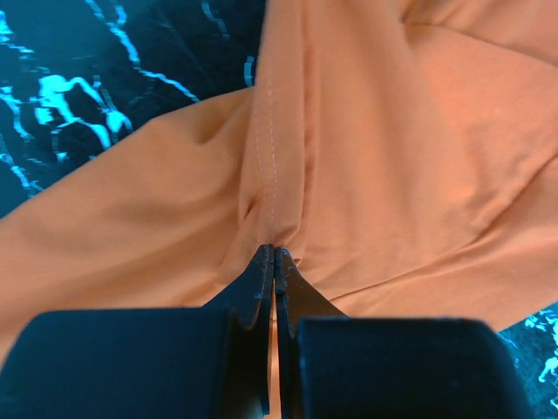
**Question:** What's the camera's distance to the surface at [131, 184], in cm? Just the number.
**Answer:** 16.9

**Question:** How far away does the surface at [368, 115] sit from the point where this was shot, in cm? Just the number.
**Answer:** 16.1

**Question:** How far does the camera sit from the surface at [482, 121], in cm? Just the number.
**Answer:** 16.5

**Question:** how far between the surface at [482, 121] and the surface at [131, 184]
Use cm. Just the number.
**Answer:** 17.6

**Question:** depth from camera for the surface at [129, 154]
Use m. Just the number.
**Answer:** 0.165

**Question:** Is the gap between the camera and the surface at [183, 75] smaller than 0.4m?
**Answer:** Yes.

